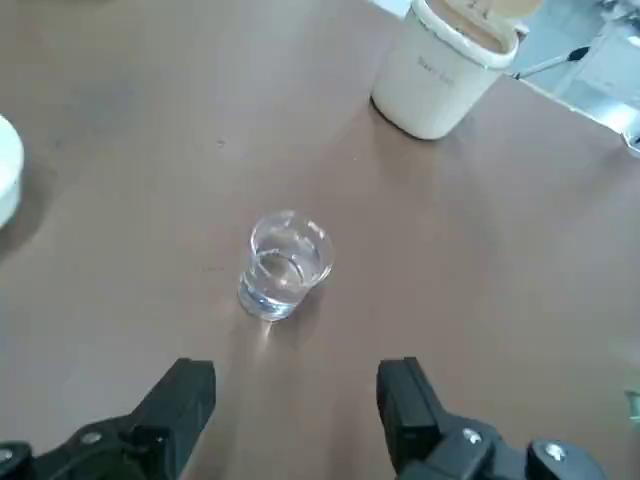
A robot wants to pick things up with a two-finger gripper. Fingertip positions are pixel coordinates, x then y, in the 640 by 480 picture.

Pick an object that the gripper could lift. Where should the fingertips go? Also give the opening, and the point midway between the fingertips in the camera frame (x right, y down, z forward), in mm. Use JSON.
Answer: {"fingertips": [[234, 244], [326, 296]], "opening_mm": 83, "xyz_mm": [-33, 21, 307]}

